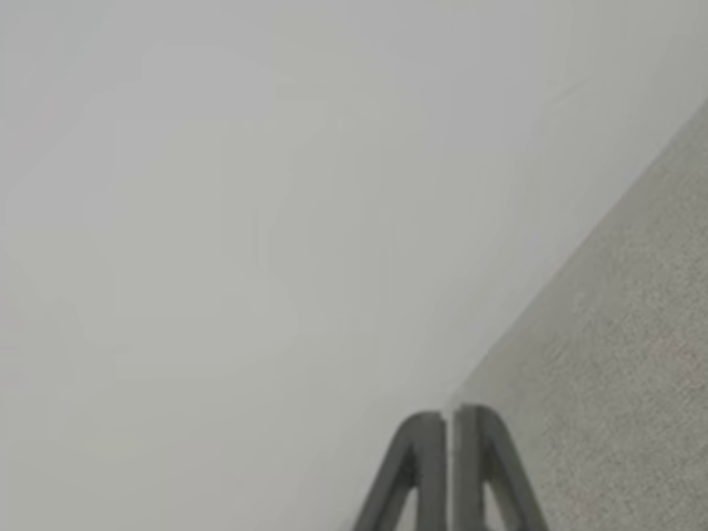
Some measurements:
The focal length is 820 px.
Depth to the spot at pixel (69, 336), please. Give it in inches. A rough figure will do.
28in

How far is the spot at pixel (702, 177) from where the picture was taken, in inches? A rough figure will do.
14in

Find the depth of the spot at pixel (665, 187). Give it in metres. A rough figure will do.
0.37m

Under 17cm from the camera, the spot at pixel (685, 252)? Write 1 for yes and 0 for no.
0

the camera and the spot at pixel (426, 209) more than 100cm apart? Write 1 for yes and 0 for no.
0

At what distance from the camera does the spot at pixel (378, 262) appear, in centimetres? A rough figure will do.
68cm

